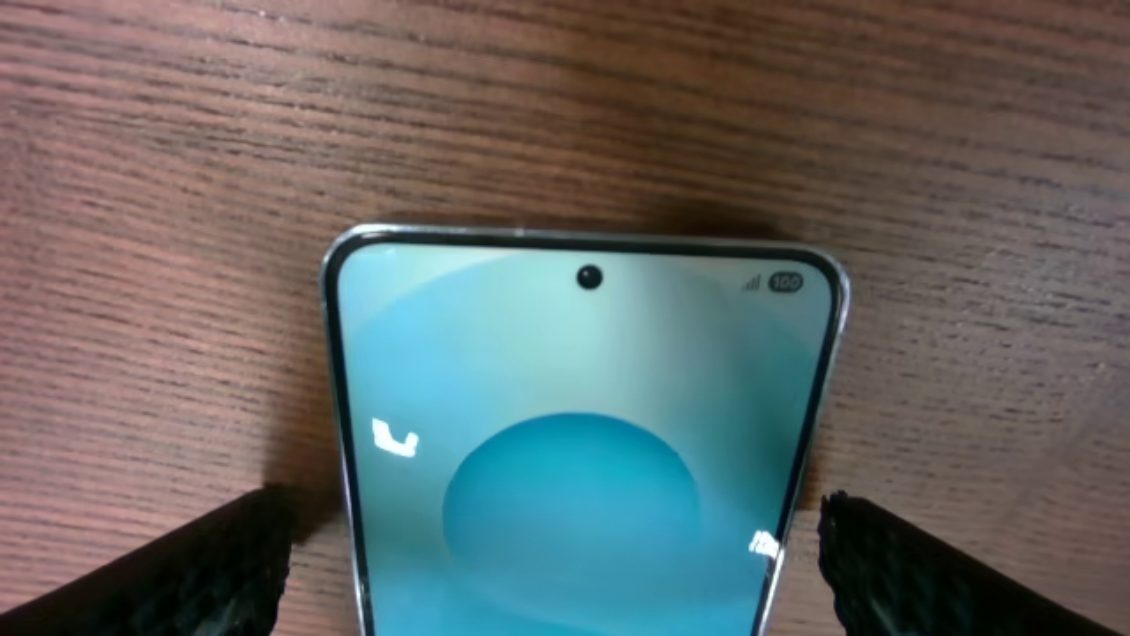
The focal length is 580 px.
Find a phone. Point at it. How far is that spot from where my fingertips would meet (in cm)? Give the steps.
Where the fingertips would meet: at (561, 522), depth ≈ 9.5 cm
Phone: at (583, 371), depth ≈ 8.6 cm
Ahead = object depth − fingertip depth = 8.6 − 9.5 = -0.9 cm
Right of the fingertips ≈ 0.3 cm
Down from the fingertips ≈ -2.6 cm
Distance = √(ahead² + right² + down²) = √((-0.9)² + 0.3² + (-2.6)²) = 2.8 cm
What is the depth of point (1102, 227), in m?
0.09
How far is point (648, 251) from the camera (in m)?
0.08
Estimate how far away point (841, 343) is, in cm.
9.0
